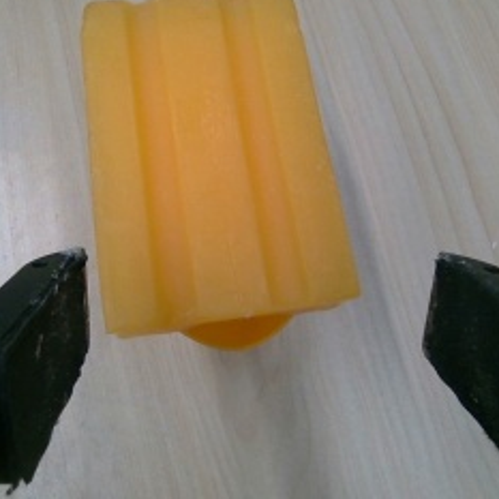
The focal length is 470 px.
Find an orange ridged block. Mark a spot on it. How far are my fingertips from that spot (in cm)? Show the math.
Where the fingertips would meet: pixel (248, 268), depth ~ 11.2 cm
Orange ridged block: pixel (225, 258), depth ~ 12.9 cm
Forward = object depth - fingertip depth = 12.9 - 11.2 = 1.7 cm
Right of the fingertips ~ -0.5 cm
Down from the fingertips ~ -0.2 cm
Straight-line distance = sqrt(forward**2 + right**2 + down**2) = sqrt(1.7**2 + (-0.5)**2 + (-0.2)**2) = 1.8 cm
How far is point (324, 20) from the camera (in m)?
0.248
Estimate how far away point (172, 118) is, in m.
0.139
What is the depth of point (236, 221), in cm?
13.2
